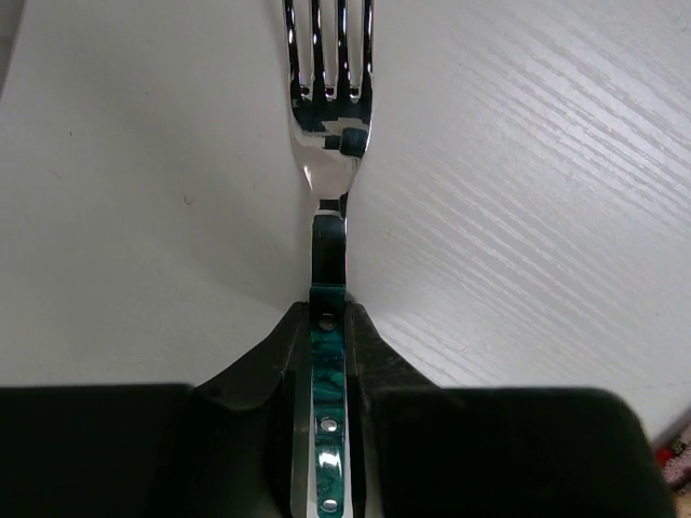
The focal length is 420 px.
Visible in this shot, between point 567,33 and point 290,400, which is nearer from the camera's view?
point 290,400

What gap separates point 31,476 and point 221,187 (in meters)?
0.12

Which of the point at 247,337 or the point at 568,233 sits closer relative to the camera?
the point at 568,233

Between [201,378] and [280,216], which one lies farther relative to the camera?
[201,378]

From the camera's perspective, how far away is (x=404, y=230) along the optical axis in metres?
0.14

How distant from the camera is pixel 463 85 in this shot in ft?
0.40

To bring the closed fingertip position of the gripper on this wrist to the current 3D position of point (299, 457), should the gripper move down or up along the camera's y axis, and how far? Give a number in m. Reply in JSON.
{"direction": "down", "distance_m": 0.027}

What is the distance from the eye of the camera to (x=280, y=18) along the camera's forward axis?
0.12 metres

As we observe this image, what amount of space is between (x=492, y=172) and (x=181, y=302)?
11.7 cm

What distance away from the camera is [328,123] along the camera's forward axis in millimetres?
123

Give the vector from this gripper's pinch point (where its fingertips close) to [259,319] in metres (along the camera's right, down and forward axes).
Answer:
(-0.027, 0.004, 0.006)

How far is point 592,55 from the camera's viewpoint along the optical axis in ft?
0.39

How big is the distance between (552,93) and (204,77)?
0.336ft

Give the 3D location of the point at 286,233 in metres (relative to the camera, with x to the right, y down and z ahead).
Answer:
(-0.021, -0.011, 0.142)

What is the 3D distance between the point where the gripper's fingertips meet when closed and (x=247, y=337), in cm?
3.5

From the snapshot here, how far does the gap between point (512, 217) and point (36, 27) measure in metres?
0.15

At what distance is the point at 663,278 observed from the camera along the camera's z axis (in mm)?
141

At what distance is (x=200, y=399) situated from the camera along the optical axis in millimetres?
40

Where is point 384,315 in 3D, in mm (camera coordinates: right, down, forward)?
(13, 18, 152)

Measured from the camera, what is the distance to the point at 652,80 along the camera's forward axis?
119mm

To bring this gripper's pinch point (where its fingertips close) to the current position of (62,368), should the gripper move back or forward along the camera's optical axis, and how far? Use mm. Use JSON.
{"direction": "forward", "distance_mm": 21}

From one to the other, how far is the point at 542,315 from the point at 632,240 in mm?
38

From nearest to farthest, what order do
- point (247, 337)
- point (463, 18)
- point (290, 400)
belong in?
point (290, 400)
point (463, 18)
point (247, 337)

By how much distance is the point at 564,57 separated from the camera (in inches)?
4.66

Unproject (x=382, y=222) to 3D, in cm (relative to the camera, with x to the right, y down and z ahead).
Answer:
(1.1, -1.4, 13.9)

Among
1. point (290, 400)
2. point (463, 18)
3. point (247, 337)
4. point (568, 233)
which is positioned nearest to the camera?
point (290, 400)

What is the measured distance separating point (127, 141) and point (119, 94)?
1.4 cm
